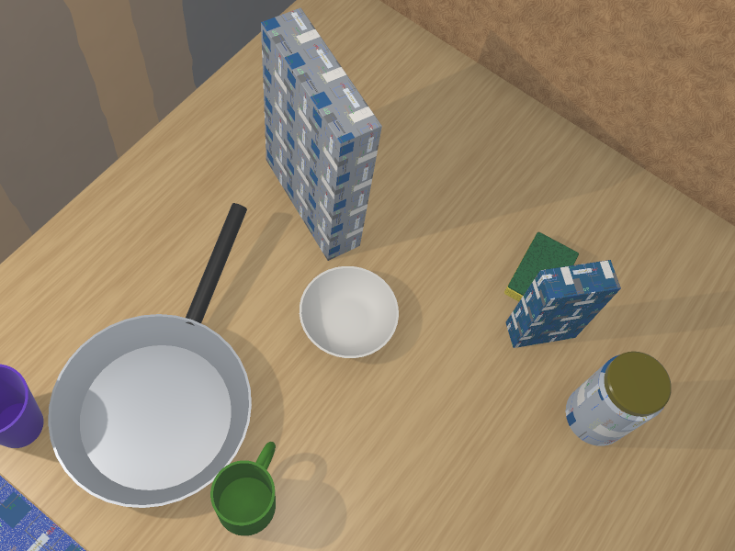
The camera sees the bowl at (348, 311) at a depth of 43 in.
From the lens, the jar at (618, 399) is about 36 in away.
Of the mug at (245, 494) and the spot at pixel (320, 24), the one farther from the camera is the spot at pixel (320, 24).
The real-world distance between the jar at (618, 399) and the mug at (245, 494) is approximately 18 in.
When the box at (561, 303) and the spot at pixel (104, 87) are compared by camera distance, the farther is the spot at pixel (104, 87).
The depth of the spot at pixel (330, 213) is 40 in.
